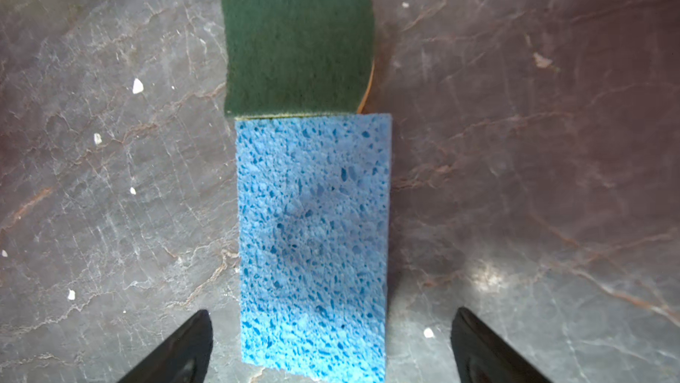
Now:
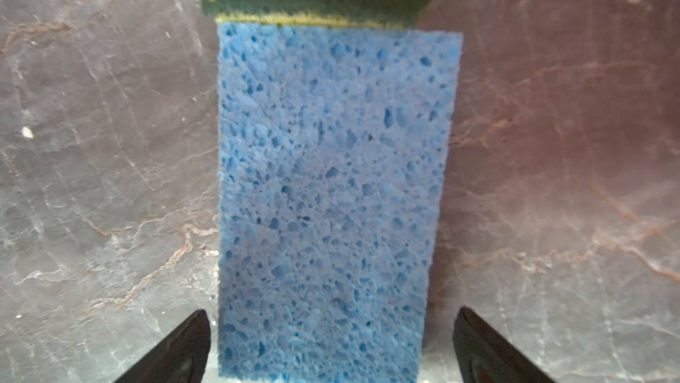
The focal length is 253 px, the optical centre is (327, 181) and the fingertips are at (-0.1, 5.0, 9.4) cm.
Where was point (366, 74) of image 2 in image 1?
[326, 146]
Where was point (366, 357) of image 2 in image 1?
[343, 353]
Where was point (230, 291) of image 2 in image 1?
[247, 298]
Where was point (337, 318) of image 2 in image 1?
[320, 321]
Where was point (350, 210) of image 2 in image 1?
[323, 240]
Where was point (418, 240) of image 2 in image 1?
[373, 262]
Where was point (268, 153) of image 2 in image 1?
[267, 201]
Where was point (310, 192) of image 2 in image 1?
[295, 227]
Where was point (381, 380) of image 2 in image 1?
[356, 374]
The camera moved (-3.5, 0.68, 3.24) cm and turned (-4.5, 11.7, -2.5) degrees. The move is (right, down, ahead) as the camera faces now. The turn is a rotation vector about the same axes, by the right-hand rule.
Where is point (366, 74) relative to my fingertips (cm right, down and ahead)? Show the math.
Same point in image 1: (326, 146)
Lens distortion: small
Without the rotation = (326, 146) rotated by (4.5, -11.7, 2.5) degrees = (275, 123)
Disparity in x = 275 − 366 = -91 px
Pixels from centre = 275 − 327 = -52 px
Depth = (focal length × move right − pixels from centre × move ahead) / disparity = (253 × (-3.5) − (-52) × 3.24) / (-91) = (-885.5 − (-168.48)) / (-91) = -717.02 / (-91) = 7.9 cm
Right of the camera ≈ 1.2 cm
Down from the camera ≈ -3.1 cm
Offset = (right, down, depth) − fingertips = (1.2, -3.1, 7.9) − (-0.1, 5.0, 9.4) = (1.3, -8.1, -1.5) cm
If I closed now, would that point be between the fingertips? no
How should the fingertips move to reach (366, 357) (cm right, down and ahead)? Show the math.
Same point in image 1: (343, 353)
Lens distortion: small
Without the rotation = (343, 353) rotated by (4.5, -11.7, 2.5) degrees = (285, 326)
Disparity in x = 285 − 366 = -81 px
Pixels from centre = 285 − 327 = -42 px
Depth = (focal length × move right − pixels from centre × move ahead) / disparity = (253 × (-3.5) − (-42) × 3.24) / (-81) = (-885.5 − (-136.08)) / (-81) = -749.42 / (-81) = 9.3 cm
Right of the camera ≈ 1.4 cm
Down from the camera ≈ 6.0 cm
Offset = (right, down, depth) − fingertips = (1.4, 6.0, 9.3) − (-0.1, 5.0, 9.4) = (1.5, 1.0, -0.1) cm
If I closed now, would that point be between the fingertips? yes
